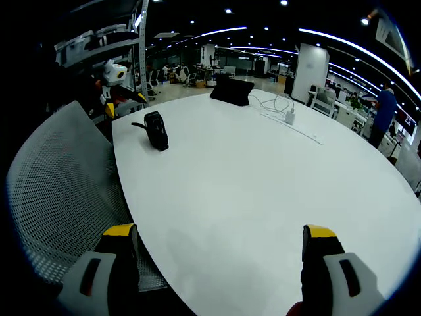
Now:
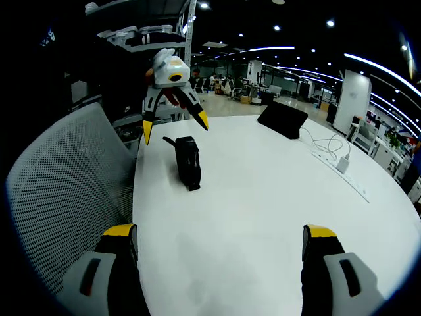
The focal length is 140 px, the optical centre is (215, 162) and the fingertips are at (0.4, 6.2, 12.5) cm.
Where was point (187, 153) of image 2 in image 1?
[154, 122]
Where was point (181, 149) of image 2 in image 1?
[150, 121]
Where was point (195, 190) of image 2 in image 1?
[163, 151]
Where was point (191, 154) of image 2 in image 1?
[158, 121]
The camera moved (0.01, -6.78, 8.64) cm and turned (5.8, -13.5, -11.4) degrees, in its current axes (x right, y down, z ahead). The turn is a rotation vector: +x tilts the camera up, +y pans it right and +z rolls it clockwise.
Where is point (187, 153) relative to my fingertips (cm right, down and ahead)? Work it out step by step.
Same point in image 1: (154, 122)
Lens distortion: too large to triangulate
Depth ~ 26.6 cm
Right of the camera = (x - centre x) * depth / focal length = (187 - 215) * 26.6 / 140 = -5.3 cm
Down from the camera = (y - centre y) * depth / focal length = (153 - 162) * 26.6 / 140 = -1.7 cm
From the fingertips = (right, down, depth) - fingertips = (-5.3, -1.7, 26.6) - (0.4, 6.2, 12.5) = (-5.7, -7.9, 14.1) cm
Is that point where the fingertips would close? no
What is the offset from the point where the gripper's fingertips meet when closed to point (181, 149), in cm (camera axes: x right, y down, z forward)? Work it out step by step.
Same point in image 1: (150, 121)
Lens distortion: too large to triangulate
Depth ~ 26.6 cm
Right of the camera = (x - centre x) * depth / focal length = (181 - 215) * 26.6 / 140 = -6.5 cm
Down from the camera = (y - centre y) * depth / focal length = (149 - 162) * 26.6 / 140 = -2.5 cm
From the fingertips = (right, down, depth) - fingertips = (-6.5, -2.5, 26.6) - (0.4, 6.2, 12.5) = (-6.9, -8.7, 14.1) cm
Is that point where the fingertips would close? no
